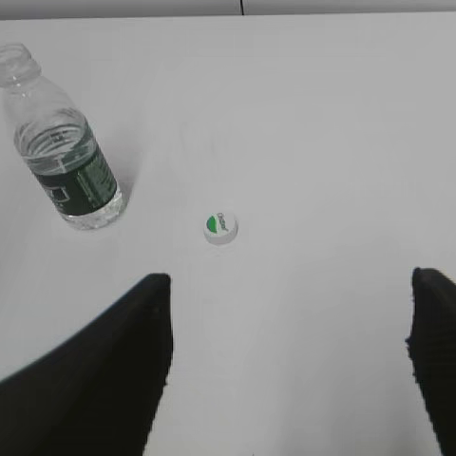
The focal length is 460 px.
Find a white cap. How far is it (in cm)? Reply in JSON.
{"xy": [221, 223], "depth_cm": 42.3}
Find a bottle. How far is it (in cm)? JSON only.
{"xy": [54, 140], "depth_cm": 37.0}
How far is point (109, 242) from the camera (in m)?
0.433
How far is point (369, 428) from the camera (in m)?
0.324
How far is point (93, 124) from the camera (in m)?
0.542
